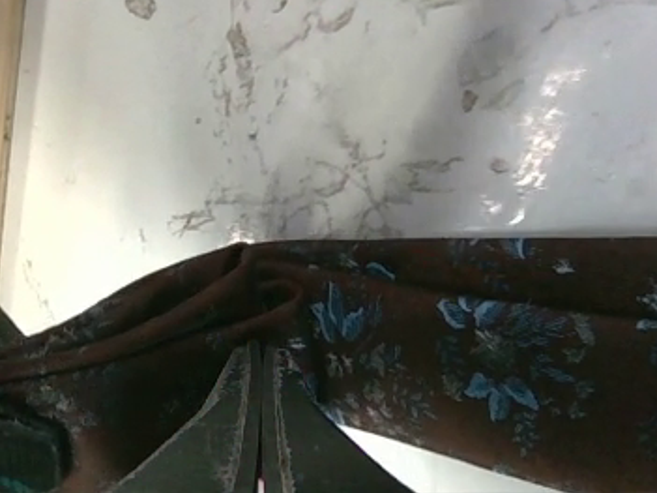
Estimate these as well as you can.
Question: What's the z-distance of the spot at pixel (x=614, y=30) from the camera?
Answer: 11.4 centimetres, roughly.

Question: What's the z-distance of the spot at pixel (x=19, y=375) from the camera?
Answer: 12.7 centimetres, roughly.

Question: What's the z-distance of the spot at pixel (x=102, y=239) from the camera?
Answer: 21.4 centimetres, roughly.

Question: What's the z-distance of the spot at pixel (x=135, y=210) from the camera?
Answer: 20.0 centimetres, roughly.

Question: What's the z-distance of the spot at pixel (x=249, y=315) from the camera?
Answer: 15.5 centimetres, roughly.

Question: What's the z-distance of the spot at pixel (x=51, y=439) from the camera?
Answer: 12.8 centimetres, roughly.

